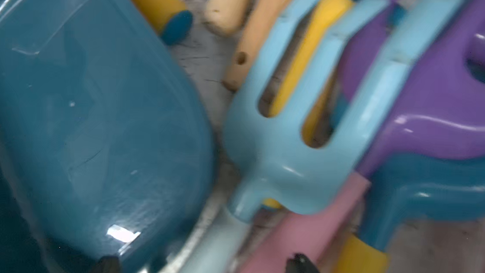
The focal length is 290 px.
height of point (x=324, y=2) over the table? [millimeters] 33 mm
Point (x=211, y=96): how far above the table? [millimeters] 0 mm
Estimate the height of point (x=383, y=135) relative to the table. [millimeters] 37 mm
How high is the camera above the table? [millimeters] 174 mm
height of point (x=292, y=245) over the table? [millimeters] 23 mm
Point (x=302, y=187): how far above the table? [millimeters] 35 mm
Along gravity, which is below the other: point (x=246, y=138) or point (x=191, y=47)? point (x=191, y=47)
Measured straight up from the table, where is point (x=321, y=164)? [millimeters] 37 mm
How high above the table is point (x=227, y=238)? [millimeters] 20 mm
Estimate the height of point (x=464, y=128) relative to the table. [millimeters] 40 mm
